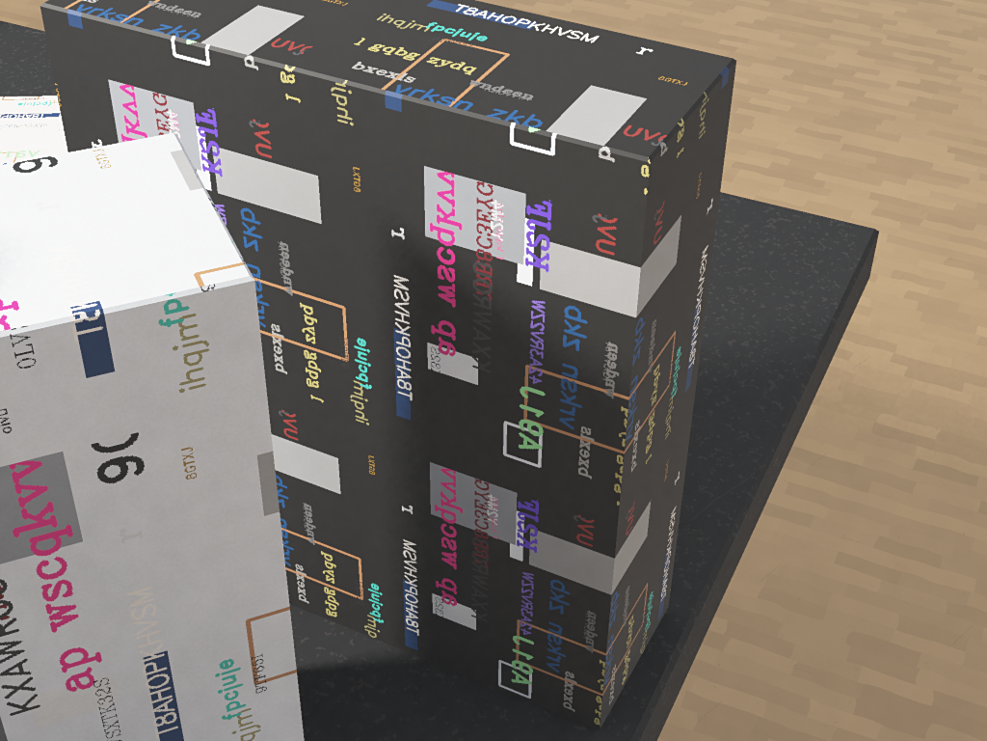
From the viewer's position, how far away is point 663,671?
1.536 ft

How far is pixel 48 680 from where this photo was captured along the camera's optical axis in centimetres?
33.9

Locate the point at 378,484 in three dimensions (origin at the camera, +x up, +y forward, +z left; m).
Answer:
(-0.034, 0.432, 0.034)

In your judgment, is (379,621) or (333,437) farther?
(379,621)

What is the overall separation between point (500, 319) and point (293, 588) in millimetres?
154

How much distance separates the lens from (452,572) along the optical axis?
0.439 m

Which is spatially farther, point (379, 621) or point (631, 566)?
point (379, 621)

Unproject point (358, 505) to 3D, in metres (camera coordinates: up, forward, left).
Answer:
(-0.041, 0.442, 0.041)

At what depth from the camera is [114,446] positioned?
0.308 m

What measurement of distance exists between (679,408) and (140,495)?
16.6cm

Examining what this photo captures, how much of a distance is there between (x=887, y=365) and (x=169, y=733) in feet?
4.512

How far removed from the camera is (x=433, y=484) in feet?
1.380

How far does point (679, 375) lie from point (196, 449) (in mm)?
148

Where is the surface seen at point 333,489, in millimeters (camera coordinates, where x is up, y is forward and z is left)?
(-36, 443, 49)

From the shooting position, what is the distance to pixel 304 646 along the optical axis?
0.474 meters

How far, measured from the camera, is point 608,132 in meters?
0.335

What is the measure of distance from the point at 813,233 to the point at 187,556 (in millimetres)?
417

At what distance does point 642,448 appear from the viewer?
0.395m

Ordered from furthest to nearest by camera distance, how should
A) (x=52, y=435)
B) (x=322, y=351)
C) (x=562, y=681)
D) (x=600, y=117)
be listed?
(x=562, y=681)
(x=322, y=351)
(x=600, y=117)
(x=52, y=435)

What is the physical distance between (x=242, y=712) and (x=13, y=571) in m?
0.082

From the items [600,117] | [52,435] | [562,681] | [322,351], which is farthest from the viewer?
[562,681]

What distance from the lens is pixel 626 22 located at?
91.75 inches
